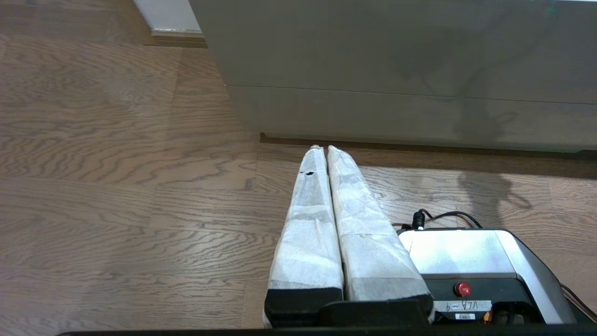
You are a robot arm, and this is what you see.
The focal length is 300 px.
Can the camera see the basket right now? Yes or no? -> No.
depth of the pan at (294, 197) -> There isn't a pan in this view.
At which pixel can you see a wooden floor, and how far away, in cm? -> (117, 186), 94.2 cm
